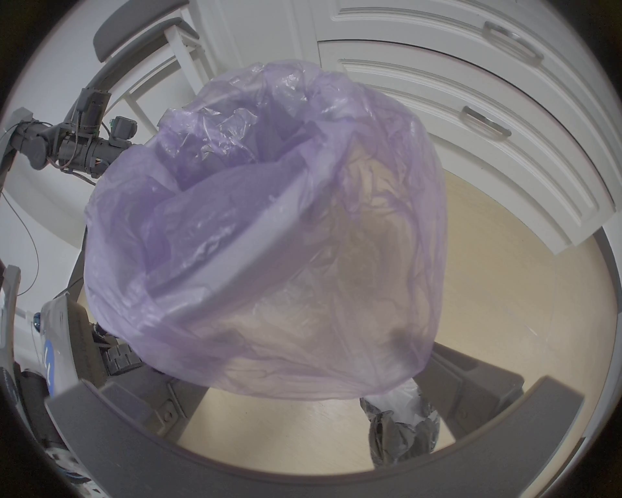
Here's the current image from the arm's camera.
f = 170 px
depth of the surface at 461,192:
30.8 centimetres
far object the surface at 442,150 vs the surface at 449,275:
the surface at 442,150
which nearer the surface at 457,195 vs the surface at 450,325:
the surface at 450,325
